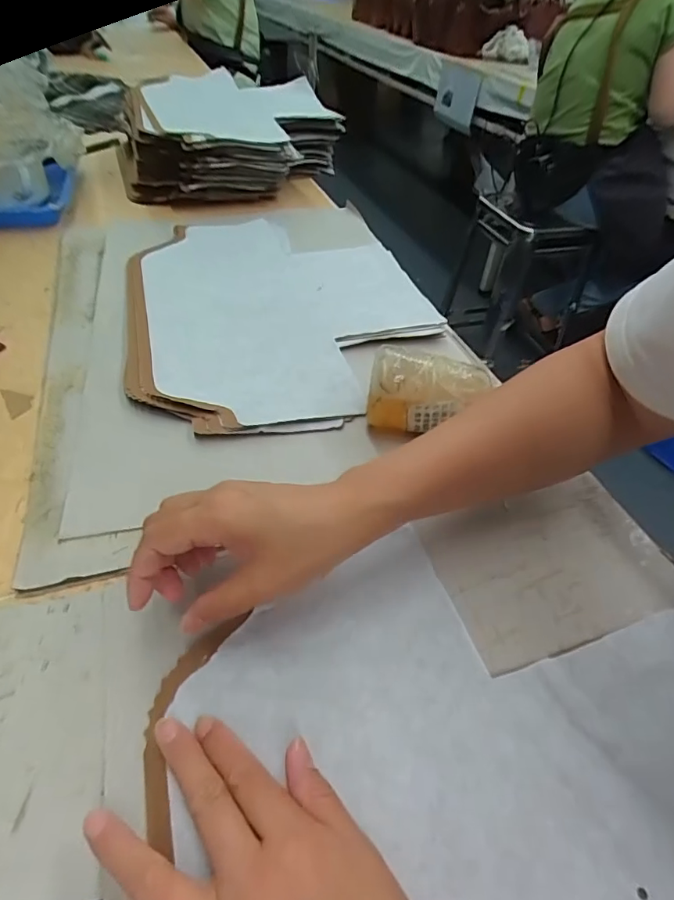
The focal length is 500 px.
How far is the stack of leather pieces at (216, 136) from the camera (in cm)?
86.4
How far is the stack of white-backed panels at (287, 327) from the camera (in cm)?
56.1
